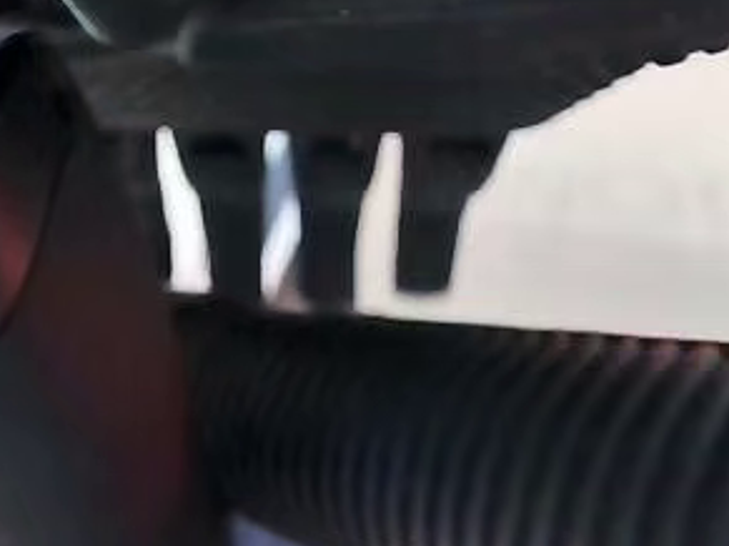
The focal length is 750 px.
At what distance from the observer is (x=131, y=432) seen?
0.075m

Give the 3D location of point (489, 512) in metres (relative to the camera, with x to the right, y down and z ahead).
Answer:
(0.013, 0.025, 0.079)

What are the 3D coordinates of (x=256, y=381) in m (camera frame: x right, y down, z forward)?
(-0.015, 0.015, 0.101)

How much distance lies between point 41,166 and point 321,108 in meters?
0.034

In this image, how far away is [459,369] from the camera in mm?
89

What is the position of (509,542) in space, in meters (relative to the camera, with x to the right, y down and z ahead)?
(0.015, 0.028, 0.077)

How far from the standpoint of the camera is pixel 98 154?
73 millimetres

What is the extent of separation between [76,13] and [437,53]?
0.109ft

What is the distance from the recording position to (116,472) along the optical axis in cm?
7.3

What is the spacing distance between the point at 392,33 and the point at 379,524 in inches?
2.09

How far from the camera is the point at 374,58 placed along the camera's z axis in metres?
0.076

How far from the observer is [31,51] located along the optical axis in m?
0.067

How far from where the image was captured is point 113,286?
0.241ft

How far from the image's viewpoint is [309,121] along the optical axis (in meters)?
0.090

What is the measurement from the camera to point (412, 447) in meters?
0.086
